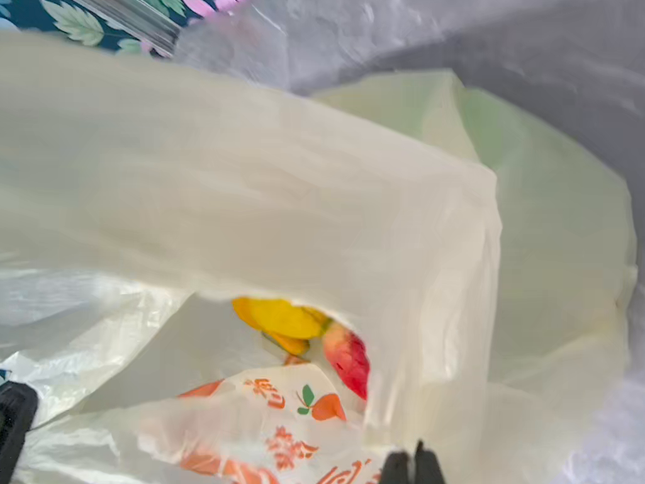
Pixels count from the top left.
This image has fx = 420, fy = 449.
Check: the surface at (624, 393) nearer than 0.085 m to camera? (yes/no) No.
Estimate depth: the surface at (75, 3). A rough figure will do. 66 cm.
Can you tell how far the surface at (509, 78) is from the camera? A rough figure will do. 29 cm.
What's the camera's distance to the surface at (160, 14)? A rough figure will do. 70 cm.
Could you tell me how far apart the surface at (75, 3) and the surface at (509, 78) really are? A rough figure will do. 63 cm.
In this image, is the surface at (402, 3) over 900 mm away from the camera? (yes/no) No.
